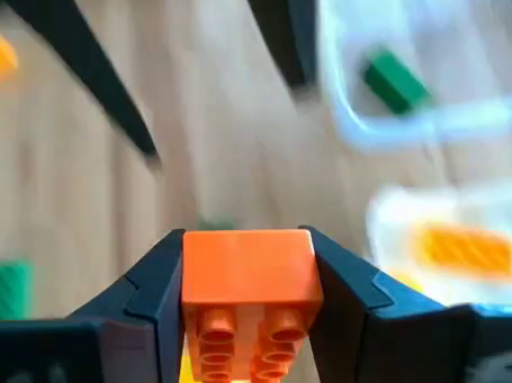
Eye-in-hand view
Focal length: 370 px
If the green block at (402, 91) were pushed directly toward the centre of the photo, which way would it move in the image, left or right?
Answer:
left
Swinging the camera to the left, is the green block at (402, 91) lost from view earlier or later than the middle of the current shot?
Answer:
earlier
